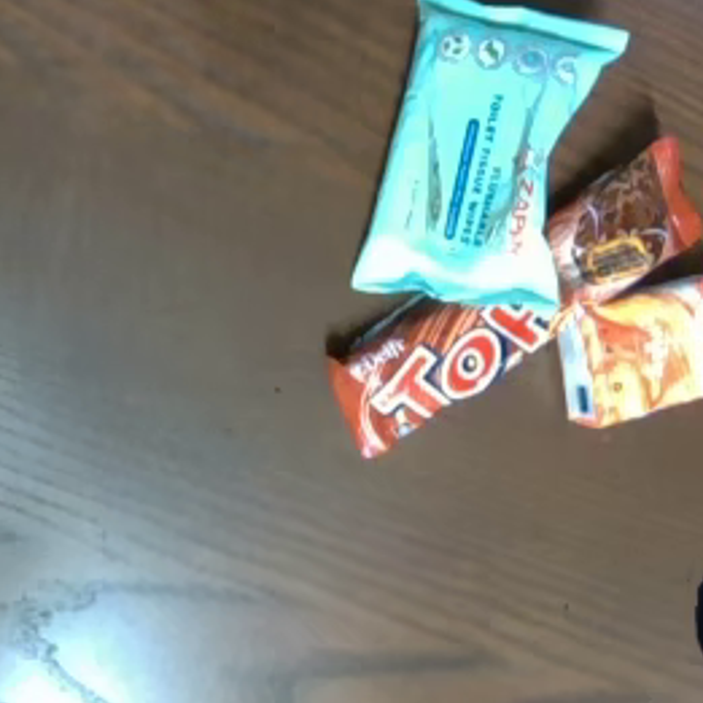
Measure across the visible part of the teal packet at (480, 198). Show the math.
Real span ≈ 12.1 cm
Edges: (456, 301), (524, 10)
Span in pixels = √((524 - 456)² + (301 - 10)²) = 299 px
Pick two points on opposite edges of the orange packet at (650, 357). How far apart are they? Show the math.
Real span ≈ 5.0 cm
Edges: (635, 294), (662, 406)
Span in pixels = √((662 - 635)² + (406 - 294)²) = 115 px
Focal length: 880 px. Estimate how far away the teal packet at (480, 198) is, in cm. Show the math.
Depth = focal length · real span / span in pixels = 880 · 12.1 / 299 = 35.6 cm
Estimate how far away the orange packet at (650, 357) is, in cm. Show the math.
Depth = focal length · real span / span in pixels = 880 · 5.0 / 115 = 38.3 cm
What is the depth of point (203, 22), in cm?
36.1
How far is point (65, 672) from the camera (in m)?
0.368
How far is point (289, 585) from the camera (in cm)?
38.3
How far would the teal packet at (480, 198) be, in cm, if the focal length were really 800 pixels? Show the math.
Depth = focal length · real span / span in pixels = 800 · 12.1 / 299 = 32.4 cm
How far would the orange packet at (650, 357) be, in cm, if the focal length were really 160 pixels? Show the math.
Depth = focal length · real span / span in pixels = 160 · 5.0 / 115 = 7.0 cm
